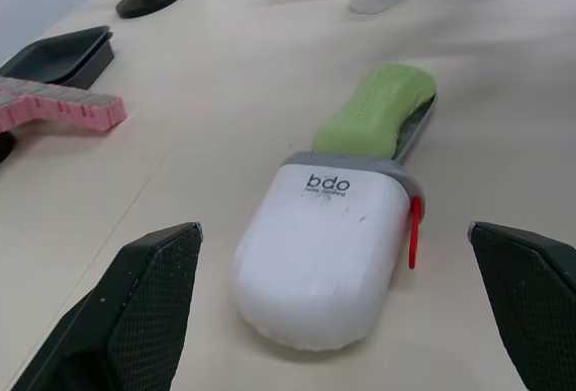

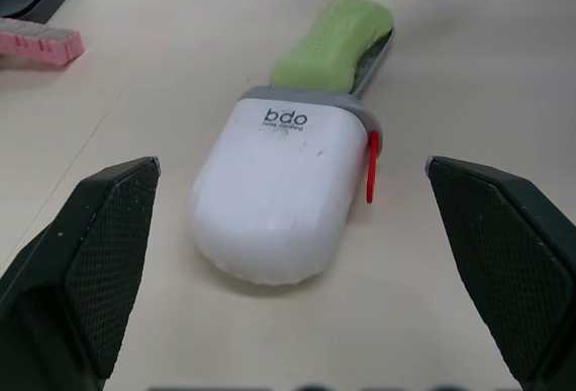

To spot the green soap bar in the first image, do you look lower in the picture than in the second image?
yes
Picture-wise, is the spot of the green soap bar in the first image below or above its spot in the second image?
below
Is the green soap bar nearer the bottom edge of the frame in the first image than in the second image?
yes
